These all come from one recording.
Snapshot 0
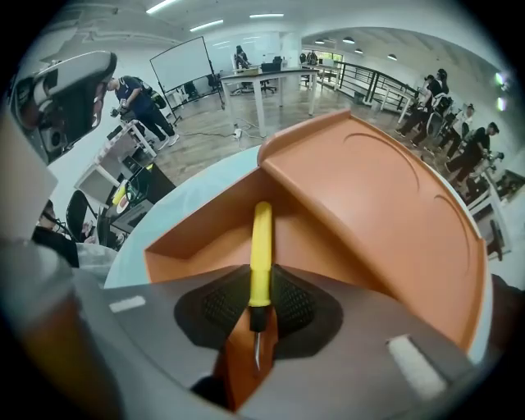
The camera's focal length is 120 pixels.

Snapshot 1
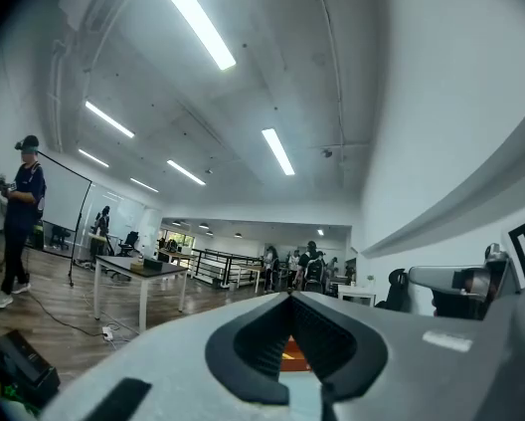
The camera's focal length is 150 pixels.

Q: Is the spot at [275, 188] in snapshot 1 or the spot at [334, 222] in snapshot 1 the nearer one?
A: spot at [334, 222] in snapshot 1
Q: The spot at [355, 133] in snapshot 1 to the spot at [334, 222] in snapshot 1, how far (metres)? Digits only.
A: 2.06
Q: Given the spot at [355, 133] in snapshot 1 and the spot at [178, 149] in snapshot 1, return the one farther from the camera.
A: spot at [178, 149] in snapshot 1
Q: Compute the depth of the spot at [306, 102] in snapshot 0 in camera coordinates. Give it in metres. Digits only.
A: 2.06
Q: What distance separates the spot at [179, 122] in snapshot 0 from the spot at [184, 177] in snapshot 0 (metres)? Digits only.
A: 2.30
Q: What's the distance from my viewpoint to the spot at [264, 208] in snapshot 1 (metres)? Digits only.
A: 4.25
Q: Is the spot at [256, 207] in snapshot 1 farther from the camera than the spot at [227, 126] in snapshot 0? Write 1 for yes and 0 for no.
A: 1
